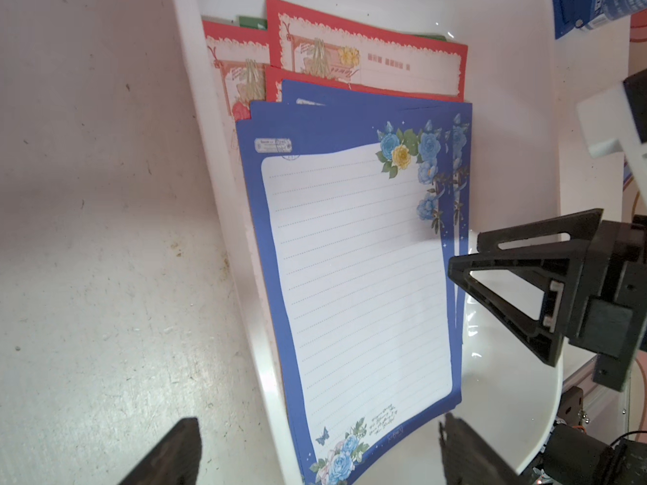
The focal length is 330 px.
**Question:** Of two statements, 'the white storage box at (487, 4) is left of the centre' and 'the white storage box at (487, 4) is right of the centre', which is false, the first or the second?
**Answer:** The first

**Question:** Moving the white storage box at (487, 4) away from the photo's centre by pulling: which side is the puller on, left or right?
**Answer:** Right

